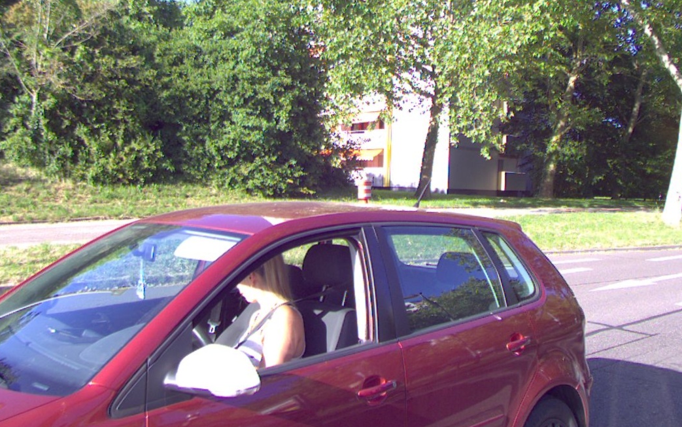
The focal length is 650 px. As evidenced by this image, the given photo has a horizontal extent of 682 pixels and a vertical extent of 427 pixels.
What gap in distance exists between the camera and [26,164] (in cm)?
1871

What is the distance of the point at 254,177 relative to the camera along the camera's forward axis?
22058 mm

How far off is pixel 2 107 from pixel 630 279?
1786cm

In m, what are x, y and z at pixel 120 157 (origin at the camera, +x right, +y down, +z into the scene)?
(-6.97, -1.69, 20.06)

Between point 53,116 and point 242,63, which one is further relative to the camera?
point 242,63

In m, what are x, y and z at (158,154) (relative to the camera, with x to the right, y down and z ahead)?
(-5.86, -1.81, 20.44)

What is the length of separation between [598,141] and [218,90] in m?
27.4

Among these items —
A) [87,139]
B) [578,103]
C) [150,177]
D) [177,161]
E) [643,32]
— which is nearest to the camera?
[87,139]

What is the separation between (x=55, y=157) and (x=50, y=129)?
93 centimetres

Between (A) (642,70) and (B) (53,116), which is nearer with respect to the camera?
(B) (53,116)

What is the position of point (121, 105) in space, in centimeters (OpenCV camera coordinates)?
(-698, -331, 2012)

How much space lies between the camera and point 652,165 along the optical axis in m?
39.7

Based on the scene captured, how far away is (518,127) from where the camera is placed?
42.6 m

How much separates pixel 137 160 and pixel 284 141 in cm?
550

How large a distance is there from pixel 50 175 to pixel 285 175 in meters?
7.65

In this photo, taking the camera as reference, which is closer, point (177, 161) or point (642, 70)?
point (177, 161)

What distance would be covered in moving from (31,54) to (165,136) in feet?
15.8

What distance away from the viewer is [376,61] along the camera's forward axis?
22.5 metres

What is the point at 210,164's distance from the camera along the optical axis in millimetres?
22041

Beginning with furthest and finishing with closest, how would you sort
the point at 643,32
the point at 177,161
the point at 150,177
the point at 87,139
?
the point at 643,32 → the point at 177,161 → the point at 150,177 → the point at 87,139

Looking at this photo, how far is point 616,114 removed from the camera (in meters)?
47.1

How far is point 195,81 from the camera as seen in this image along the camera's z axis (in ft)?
71.7

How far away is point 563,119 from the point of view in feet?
118
